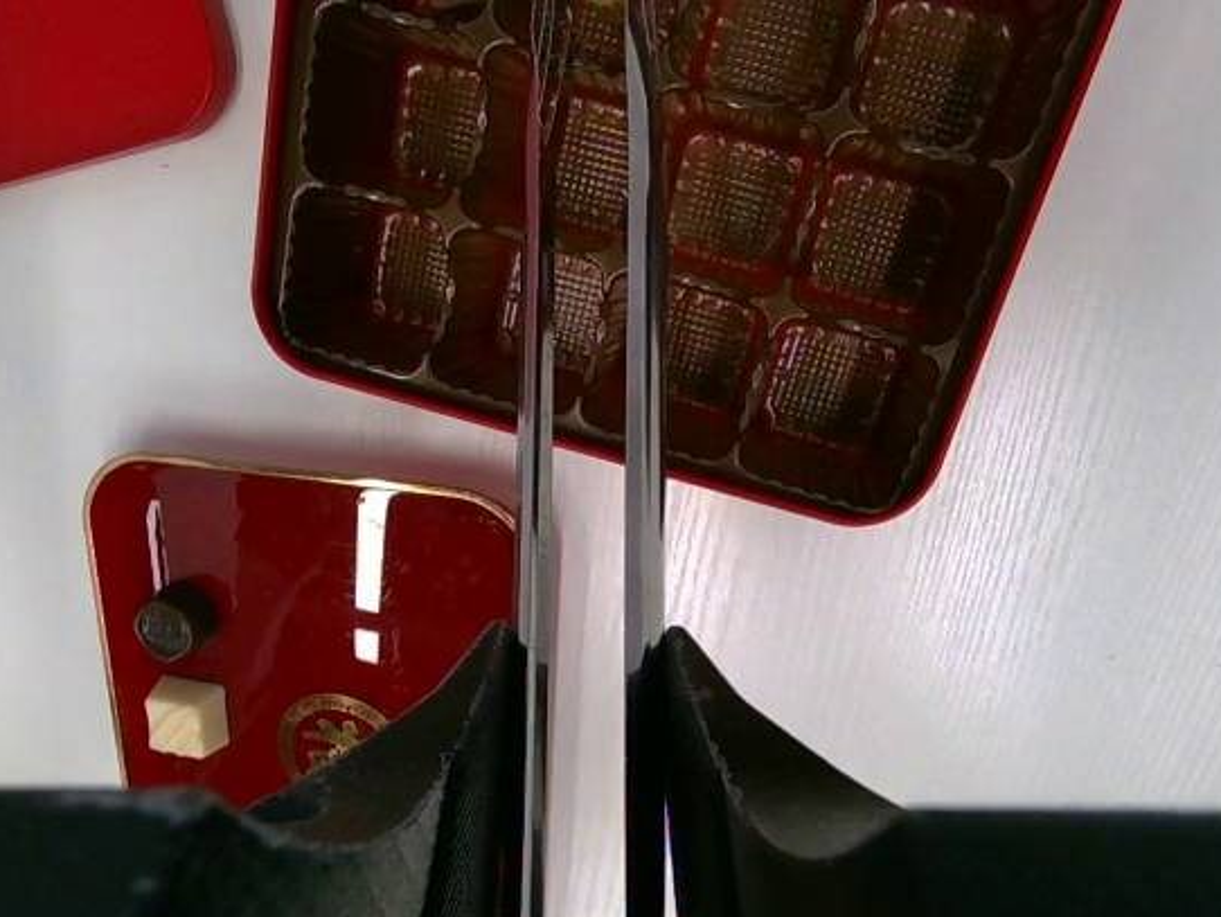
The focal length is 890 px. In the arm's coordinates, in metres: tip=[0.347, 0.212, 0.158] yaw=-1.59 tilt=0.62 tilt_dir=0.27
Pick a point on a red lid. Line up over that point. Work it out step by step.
Red lid: at (3, 91)
Spot straight below the gripper: (685, 473)
Error right in the picture ≈ -0.220 m
Error up in the picture ≈ 0.117 m
Picture right, in the arm's axes = (cos(yaw), sin(yaw)) = (cos(-1.59), sin(-1.59)) = (-0.019, -1.000)
Picture up, in the arm's axes = (-sin(yaw), cos(yaw)) = (1.000, -0.019)
Move = error right · picture right + error up · picture up = -0.220 · (-0.019, -1.000) + 0.117 · (1.000, -0.019) = (0.121, 0.218) m
Goal = tip + move = (0.347, 0.212) + (0.121, 0.218) = (0.468, 0.430) m
Distance to move = √(0.121² + 0.218²) = 0.249 m
Already lined up (within 0.02 m)? 0.249 ≥ 0.02, so no
